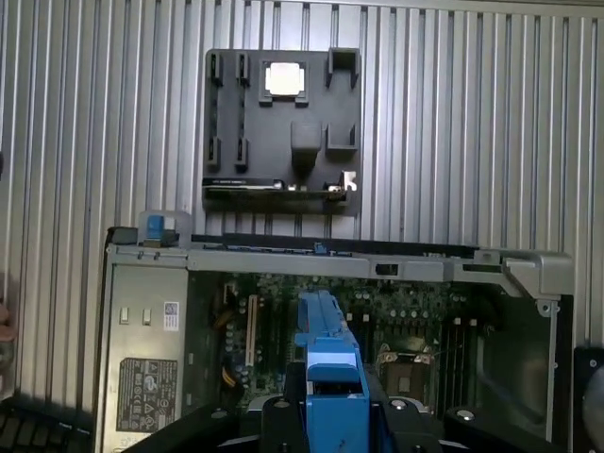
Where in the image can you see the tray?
(x=284, y=79)
